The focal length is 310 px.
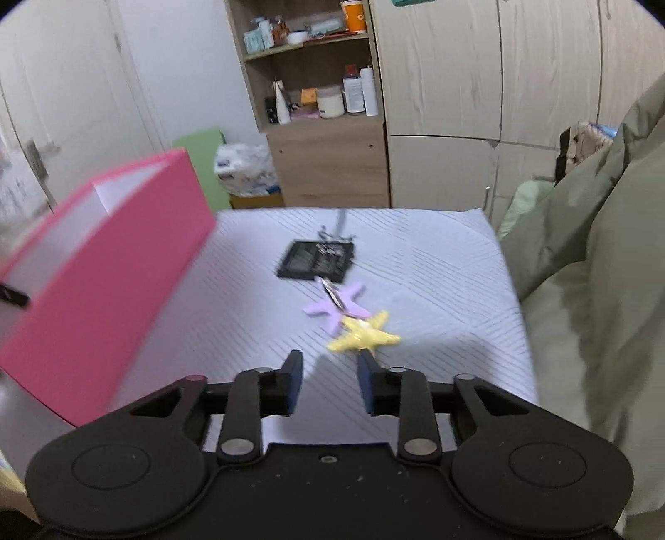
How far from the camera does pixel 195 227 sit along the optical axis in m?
0.309

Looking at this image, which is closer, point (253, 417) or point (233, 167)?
point (253, 417)

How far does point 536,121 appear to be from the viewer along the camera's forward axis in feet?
2.281

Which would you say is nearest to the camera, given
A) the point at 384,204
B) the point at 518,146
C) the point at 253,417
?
the point at 253,417

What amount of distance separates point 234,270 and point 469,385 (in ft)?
0.816

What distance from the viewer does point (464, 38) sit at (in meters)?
0.595

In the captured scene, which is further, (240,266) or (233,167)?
(233,167)

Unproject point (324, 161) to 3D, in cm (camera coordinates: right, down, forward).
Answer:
(-1.8, -46.1, 106.2)

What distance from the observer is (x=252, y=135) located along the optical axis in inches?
53.54

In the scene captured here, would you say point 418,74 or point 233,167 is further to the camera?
point 233,167

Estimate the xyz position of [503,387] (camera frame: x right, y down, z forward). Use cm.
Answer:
(11.2, 6.4, 16.9)

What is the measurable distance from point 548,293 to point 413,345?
0.511 feet

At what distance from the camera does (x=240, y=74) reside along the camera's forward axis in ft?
3.683

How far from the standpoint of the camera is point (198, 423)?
7.2cm

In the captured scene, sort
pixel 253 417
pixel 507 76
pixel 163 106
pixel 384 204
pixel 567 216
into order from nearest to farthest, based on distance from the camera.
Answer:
1. pixel 253 417
2. pixel 567 216
3. pixel 507 76
4. pixel 384 204
5. pixel 163 106

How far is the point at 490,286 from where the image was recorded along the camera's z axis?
23.2cm

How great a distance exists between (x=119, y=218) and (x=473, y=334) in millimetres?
288

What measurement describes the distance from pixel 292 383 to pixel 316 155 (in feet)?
3.566

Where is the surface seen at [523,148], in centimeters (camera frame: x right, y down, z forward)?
(62.2, -44.6, 77.7)

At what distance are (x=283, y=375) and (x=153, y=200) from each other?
0.771 feet

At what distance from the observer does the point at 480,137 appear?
808 mm

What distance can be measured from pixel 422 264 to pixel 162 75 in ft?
5.440

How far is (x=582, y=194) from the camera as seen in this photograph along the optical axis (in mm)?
238
